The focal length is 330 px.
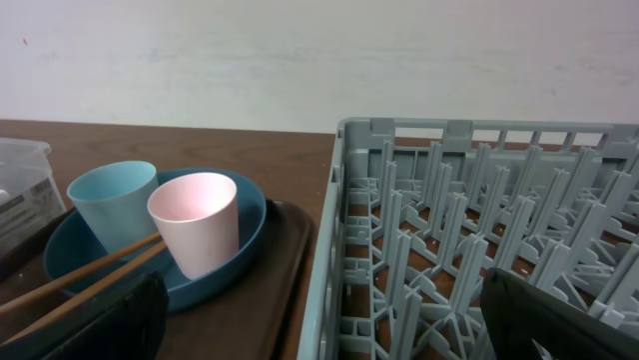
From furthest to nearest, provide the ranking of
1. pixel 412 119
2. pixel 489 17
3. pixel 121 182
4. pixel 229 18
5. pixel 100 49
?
pixel 100 49 → pixel 229 18 → pixel 489 17 → pixel 412 119 → pixel 121 182

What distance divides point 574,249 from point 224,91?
1.837 feet

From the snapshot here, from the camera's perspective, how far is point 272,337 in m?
0.259

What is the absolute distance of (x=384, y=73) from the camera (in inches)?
21.25

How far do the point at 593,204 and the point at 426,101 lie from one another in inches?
13.18

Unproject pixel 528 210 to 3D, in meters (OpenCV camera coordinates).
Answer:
(0.175, 0.026, 0.265)

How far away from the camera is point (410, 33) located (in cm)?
50.3

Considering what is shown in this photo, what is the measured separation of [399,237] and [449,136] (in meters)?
0.216

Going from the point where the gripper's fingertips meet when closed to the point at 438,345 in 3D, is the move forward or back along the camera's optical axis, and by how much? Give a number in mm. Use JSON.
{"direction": "forward", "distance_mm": 143}

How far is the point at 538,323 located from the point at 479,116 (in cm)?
54.6

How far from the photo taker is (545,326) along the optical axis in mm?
70

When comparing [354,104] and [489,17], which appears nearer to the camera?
[489,17]

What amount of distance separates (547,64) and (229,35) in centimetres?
51.2

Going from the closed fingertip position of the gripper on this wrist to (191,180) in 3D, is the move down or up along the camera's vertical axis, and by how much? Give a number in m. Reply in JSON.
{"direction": "up", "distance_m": 0.033}

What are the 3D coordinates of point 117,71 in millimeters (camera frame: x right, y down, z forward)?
(-386, -207, 622)

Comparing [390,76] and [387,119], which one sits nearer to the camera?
[387,119]

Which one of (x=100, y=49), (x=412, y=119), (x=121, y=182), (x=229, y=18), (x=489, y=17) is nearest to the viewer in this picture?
(x=121, y=182)

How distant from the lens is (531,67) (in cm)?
49.8

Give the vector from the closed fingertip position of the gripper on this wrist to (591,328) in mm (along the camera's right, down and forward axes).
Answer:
(53, -6, -34)

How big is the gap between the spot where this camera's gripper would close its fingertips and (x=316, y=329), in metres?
0.076

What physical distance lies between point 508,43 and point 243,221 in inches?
18.40

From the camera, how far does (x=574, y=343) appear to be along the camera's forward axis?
0.206 feet

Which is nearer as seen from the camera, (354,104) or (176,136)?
(354,104)

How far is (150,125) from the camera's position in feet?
2.187

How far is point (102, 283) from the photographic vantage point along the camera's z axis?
243mm

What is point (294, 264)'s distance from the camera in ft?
1.076

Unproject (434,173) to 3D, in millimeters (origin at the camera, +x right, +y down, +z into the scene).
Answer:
(142, -6, 389)
